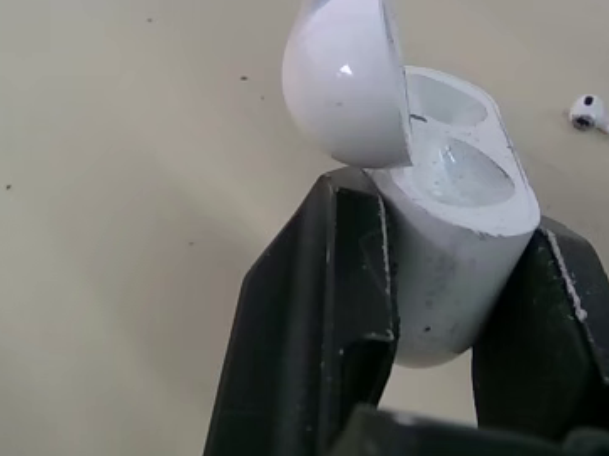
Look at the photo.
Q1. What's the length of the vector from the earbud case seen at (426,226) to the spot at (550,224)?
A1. 1.8 centimeters

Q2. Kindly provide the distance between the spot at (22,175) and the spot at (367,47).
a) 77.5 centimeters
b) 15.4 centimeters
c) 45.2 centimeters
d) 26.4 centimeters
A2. b)

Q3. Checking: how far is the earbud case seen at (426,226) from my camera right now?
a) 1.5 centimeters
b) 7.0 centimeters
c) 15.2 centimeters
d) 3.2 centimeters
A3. b)

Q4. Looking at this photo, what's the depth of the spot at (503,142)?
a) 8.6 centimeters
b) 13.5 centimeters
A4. a)

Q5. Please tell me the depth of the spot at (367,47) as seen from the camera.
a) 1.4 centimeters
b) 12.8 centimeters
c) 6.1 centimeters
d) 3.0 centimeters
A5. c)

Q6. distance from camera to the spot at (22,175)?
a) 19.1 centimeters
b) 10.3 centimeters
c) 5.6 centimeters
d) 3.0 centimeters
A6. a)

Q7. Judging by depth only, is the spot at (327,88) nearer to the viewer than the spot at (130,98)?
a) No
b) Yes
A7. b)

